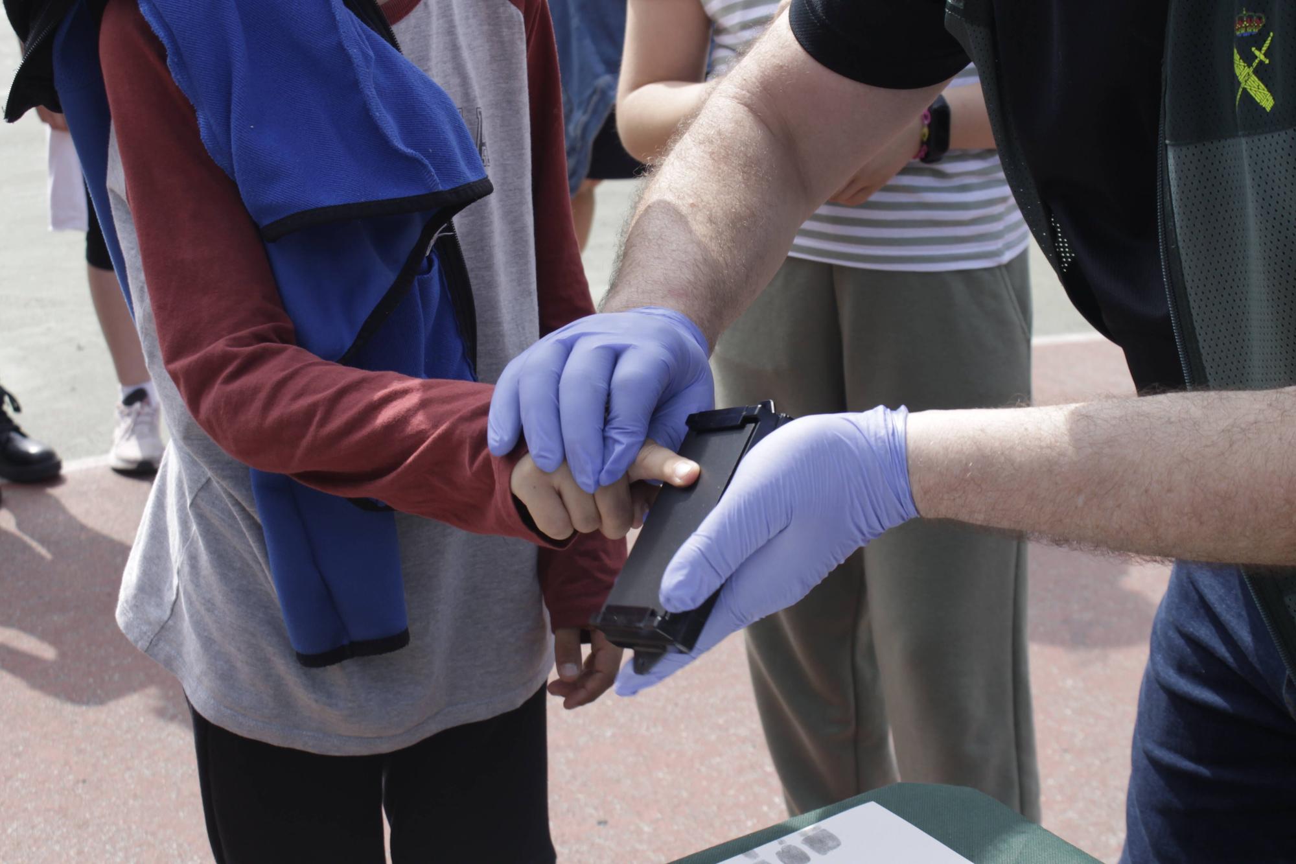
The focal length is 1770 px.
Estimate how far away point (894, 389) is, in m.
1.304
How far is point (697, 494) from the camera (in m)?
0.868
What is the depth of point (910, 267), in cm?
129.2
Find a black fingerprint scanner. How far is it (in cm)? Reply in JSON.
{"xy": [674, 528], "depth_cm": 86.1}
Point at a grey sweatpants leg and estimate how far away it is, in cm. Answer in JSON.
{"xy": [919, 575], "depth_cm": 129.2}
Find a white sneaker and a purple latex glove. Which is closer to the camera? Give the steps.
White sneaker: at (136, 436), depth: about 232.4 cm
Purple latex glove: at (785, 524), depth: about 88.1 cm
Depths: 88.1 < 232.4
Answer: purple latex glove
